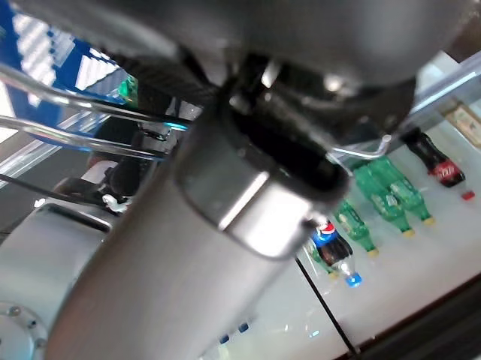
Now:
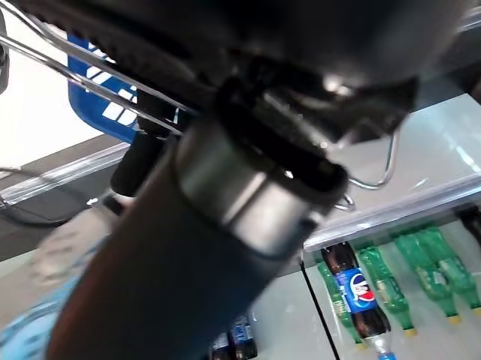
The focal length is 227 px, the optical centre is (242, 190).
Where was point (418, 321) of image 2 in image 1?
[379, 241]
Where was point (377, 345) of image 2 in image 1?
[343, 269]
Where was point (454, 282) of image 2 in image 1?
[404, 201]
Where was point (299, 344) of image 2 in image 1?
[280, 286]
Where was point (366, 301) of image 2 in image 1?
[328, 233]
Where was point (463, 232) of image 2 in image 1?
[409, 154]
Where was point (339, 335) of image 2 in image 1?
[315, 272]
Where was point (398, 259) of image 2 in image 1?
[355, 191]
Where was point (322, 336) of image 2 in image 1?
[298, 274]
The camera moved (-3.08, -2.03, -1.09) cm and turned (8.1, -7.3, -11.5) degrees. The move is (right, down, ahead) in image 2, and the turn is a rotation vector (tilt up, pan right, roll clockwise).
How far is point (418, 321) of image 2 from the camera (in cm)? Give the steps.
Same point in image 1: (379, 241)
Lens distortion: small
Corrected for the turn = (379, 241) rotated by (-8.1, 7.3, 11.5) degrees = (412, 317)
Shift in x = 412 - 418 = -6 px, too small to triangulate
Depth ~ 55.7 cm
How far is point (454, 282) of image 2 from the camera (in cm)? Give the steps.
Same point in image 1: (404, 201)
Lens distortion: small
Corrected for the turn = (404, 201) rotated by (-8.1, 7.3, 11.5) degrees = (448, 277)
Shift in x = 448 - 454 = -6 px, too small to triangulate
Depth ~ 52.9 cm
